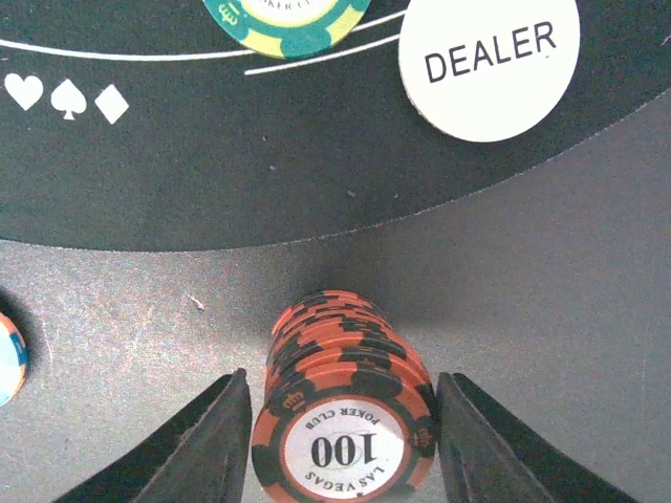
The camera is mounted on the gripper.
Operator: From this vantage point, how far off is the white DEALER button at (489, 63) in millimetres? Return JSON.
Robot: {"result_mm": 105}
Operator: Guess how far the spot at pixel (126, 161) is from the lens. Report lengths in millimetres. Return JSON.
Robot: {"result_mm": 109}
Operator: Please determine how far apart the spot at pixel (319, 94) and the white DEALER button at (489, 63) are. Report lengths in millimetres. Return JSON.
Robot: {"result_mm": 45}
Operator: What depth would a depth sensor at the camera report for the spot at pixel (319, 94) in millimetres? Return JSON.
Robot: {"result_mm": 108}
Operator: Give the depth of the spot at pixel (622, 474) relative to the camera. Report lengths in millimetres. Return JSON.
Robot: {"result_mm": 150}
Operator: Guess how far the spot at pixel (555, 357) is from the lens. Report lengths in millimetres. Return JSON.
Robot: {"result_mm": 136}
Operator: Need depth of the spot at pixel (402, 270) from the camera. Report lengths in millimetres. Return JSON.
Robot: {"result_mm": 124}
Operator: quick check: the spot at pixel (436, 16) or the spot at pixel (600, 474) closer to cam? Return JSON.
Robot: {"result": "spot at pixel (436, 16)"}
